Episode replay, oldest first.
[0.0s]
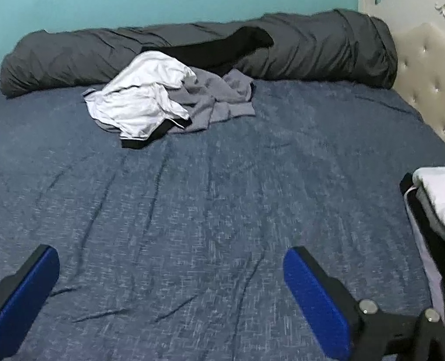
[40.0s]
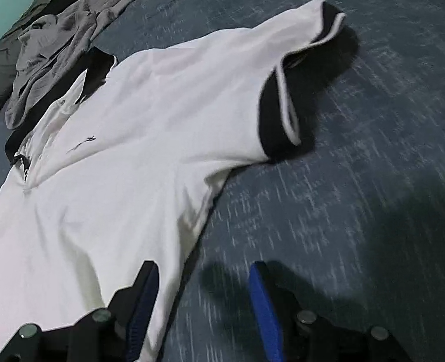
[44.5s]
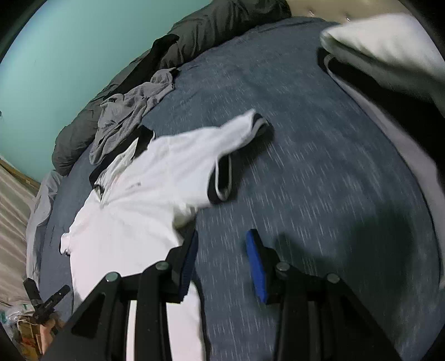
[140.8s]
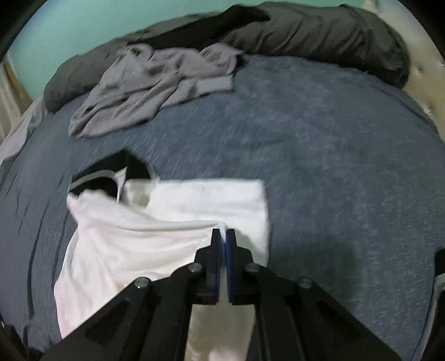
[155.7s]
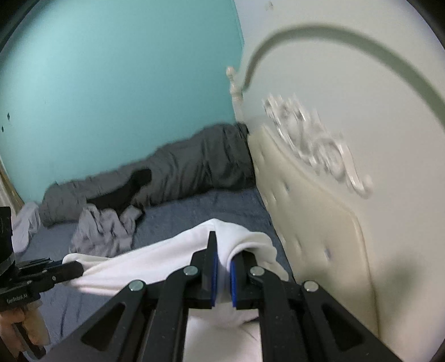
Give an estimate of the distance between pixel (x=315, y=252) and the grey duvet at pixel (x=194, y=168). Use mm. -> 629
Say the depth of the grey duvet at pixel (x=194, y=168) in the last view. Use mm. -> 796
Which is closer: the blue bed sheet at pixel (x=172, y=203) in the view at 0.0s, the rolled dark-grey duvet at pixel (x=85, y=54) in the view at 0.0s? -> blue bed sheet
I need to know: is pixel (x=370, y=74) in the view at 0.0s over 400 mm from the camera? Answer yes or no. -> Yes.
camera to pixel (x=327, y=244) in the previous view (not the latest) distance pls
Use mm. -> 135
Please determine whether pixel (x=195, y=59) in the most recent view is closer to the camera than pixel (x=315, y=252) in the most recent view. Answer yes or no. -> No.
